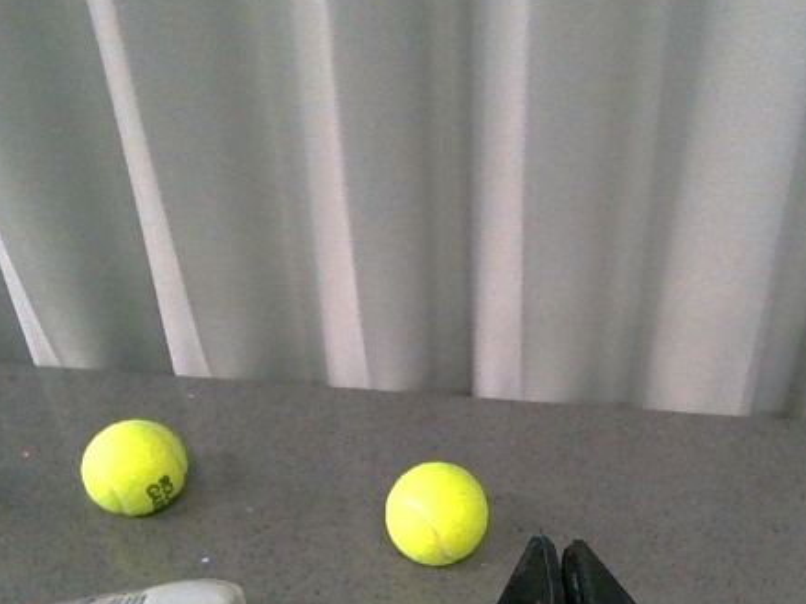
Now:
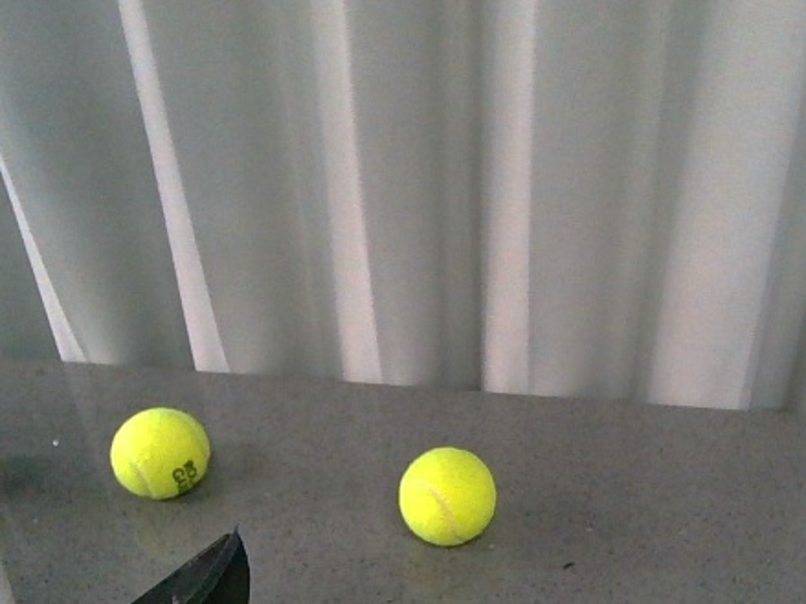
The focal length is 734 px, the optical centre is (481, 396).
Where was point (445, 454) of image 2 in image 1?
[433, 469]
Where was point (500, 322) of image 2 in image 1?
[491, 325]
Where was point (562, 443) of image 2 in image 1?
[556, 452]
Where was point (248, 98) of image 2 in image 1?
[226, 91]
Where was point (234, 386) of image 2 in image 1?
[214, 392]
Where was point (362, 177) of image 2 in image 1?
[346, 174]
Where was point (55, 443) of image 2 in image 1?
[26, 454]
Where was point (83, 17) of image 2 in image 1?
[49, 4]
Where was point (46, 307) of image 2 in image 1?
[17, 310]
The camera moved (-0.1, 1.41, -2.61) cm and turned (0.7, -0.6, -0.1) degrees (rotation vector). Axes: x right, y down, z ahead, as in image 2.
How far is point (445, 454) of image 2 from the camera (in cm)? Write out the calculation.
Same point in image 1: (433, 469)
Lens distortion: small
Without the rotation = (433, 469) rotated by (-0.7, 0.6, 0.1) degrees = (441, 478)
Disparity in y = 478 − 454 = 24 px
Pixels from centre = 478 − 396 = 82 px
Depth = (focal length × move down − pixels from centre × move ahead) / disparity = (734 × 1.41 − 82 × (-2.61)) / 24 = (1034.94 − (-214.02)) / 24 = 1248.96 / 24 = 52.0 cm
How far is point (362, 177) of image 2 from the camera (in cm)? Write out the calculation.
Same point in image 1: (346, 174)
Lens distortion: small
Without the rotation = (346, 174) rotated by (-0.7, 0.6, 0.1) degrees = (355, 184)
Disparity in x = 355 − 362 = -7 px, too small to triangulate
Estimated depth ≈ 61.0 cm
